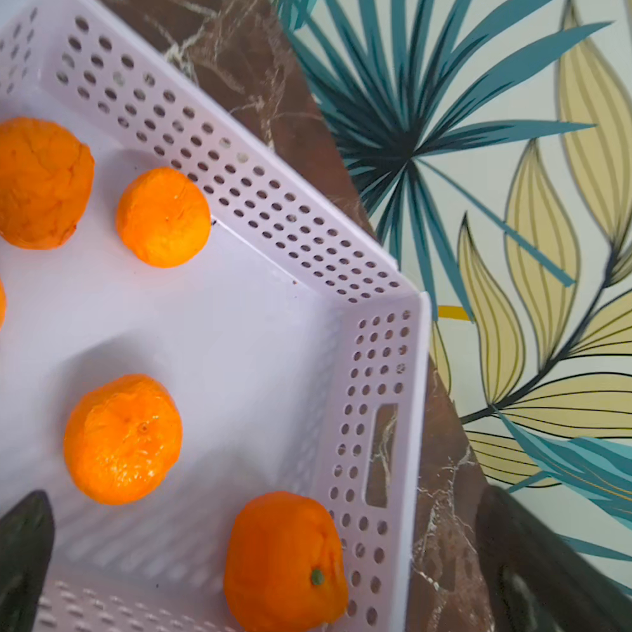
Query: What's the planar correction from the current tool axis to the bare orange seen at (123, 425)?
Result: left by 0.072 metres and down by 0.081 metres
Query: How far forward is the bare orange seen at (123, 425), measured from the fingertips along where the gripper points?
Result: ~0.099 metres
